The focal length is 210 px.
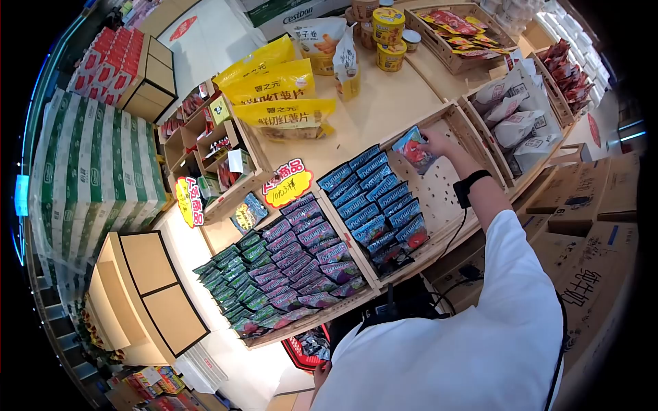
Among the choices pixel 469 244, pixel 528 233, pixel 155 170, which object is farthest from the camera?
pixel 155 170

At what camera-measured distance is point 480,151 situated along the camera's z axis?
61.6cm

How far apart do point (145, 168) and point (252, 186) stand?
1.334 metres

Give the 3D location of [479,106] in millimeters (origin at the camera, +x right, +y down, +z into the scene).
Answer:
(563, -375, 598)

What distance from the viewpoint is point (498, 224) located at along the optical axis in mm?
295

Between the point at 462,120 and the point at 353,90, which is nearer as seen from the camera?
the point at 462,120

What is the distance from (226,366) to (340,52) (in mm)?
2457

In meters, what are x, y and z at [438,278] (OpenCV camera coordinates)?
(0.444, 0.316, 0.766)

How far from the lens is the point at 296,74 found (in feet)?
1.790

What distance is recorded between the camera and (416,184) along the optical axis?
0.710 m

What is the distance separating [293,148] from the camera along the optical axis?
76.0 cm

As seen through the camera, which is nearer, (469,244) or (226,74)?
(226,74)

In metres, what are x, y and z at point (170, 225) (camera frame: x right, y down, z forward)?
(-1.465, 0.199, 1.481)

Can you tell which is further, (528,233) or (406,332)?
(528,233)

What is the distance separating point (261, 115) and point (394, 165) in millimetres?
478

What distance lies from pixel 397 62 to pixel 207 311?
2163mm

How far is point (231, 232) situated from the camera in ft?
2.563

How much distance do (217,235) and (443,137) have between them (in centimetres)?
90.1

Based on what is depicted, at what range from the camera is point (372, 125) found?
29.47 inches

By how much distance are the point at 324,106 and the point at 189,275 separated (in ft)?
5.764

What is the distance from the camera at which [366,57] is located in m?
0.732

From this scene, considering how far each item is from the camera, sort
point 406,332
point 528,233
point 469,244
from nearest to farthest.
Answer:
point 406,332
point 528,233
point 469,244

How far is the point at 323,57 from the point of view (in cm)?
64.7
